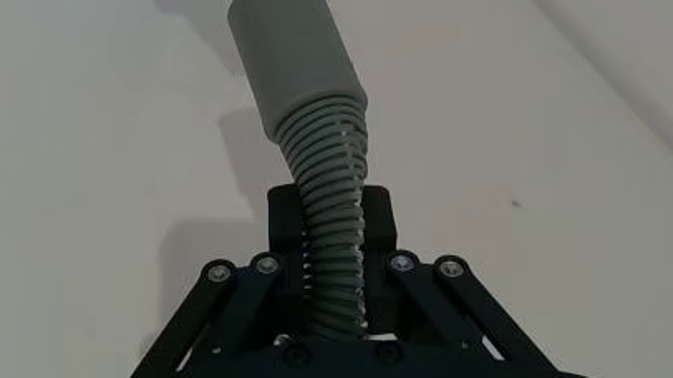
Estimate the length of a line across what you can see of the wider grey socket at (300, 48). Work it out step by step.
Actual size ≈ 2.7 cm
Endpoints: (246, 67), (340, 35)
Size in the image = √((340 - 246)² + (67 - 35)²) = 99 px
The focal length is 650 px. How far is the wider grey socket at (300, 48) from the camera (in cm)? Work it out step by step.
Distance = focal length × actual size / size in the image = 650 × 2.7 / 99 = 17.7 cm
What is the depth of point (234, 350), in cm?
13.0
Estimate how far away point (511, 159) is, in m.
0.399
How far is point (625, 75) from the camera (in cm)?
50.6
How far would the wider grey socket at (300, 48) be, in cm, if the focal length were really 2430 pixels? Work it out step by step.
Distance = focal length × actual size / size in the image = 2430 × 2.7 / 99 = 66.3 cm
